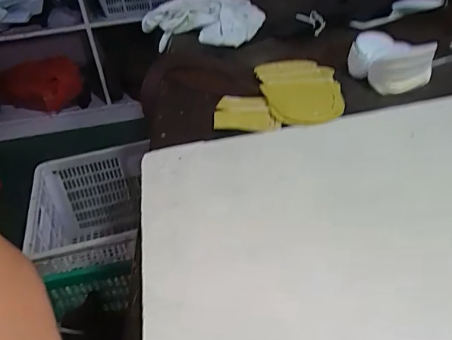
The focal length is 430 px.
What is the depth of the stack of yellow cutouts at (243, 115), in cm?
53.7
